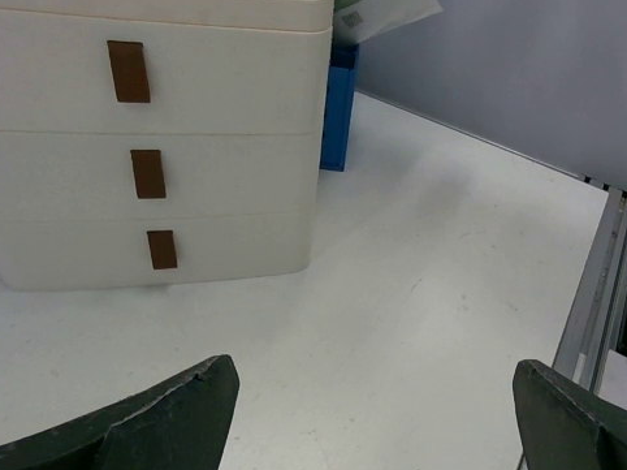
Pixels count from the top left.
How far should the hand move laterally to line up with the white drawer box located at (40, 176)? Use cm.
Left 24.8 cm.
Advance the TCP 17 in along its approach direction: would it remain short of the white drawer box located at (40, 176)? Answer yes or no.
No.
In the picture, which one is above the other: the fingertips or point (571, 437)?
The fingertips.
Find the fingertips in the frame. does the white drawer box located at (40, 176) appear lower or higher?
Higher.
